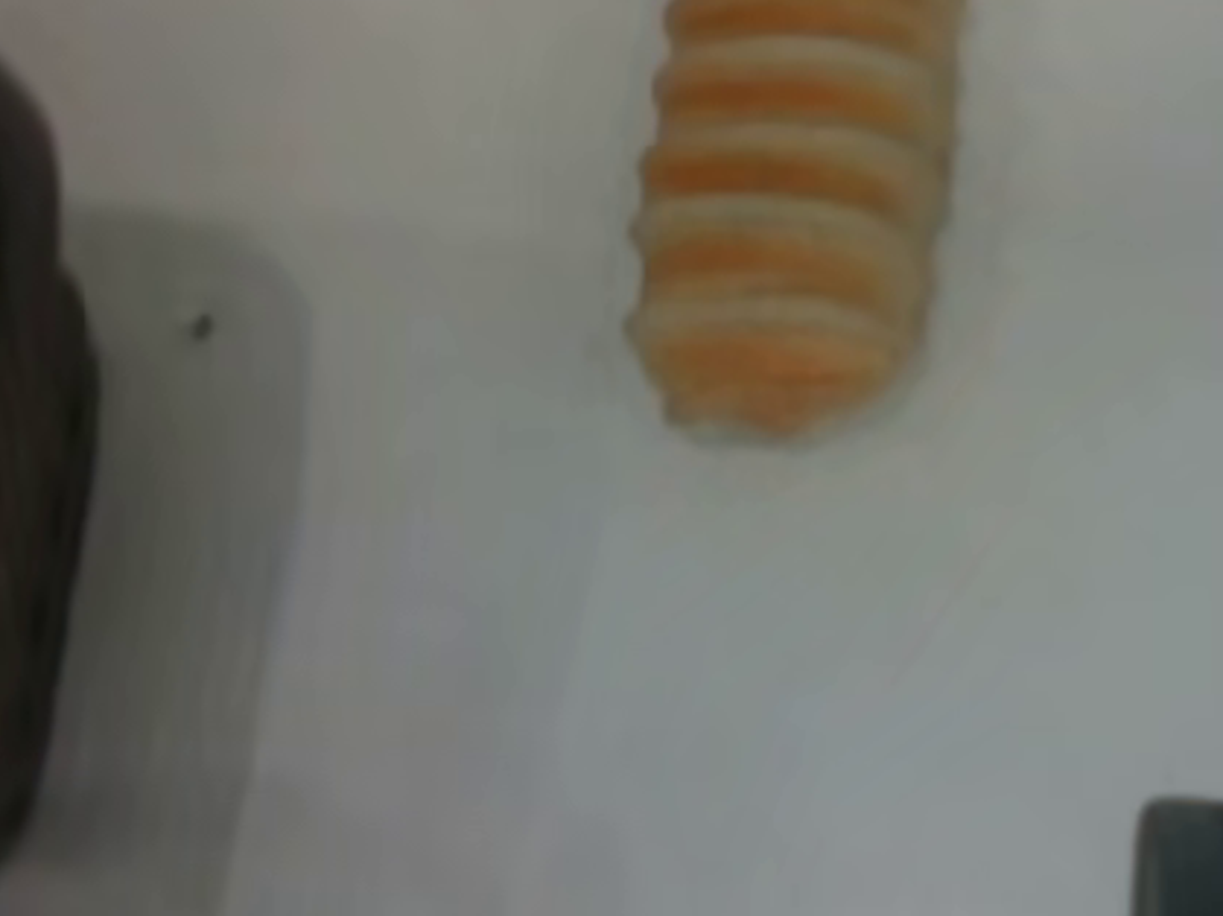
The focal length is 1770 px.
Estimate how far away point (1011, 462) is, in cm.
38.1
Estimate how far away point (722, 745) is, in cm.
37.1
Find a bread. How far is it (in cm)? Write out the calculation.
Pixel: (798, 138)
Opposite edges: (652, 87), (955, 130)
Size in the image = √((955 - 652)² + (130 - 87)²) = 306 px
True size ≈ 6.6 cm
Depth = focal length × true size / size in the image = 1770 × 6.6 / 306 = 38.2 cm
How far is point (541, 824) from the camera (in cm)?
37.1
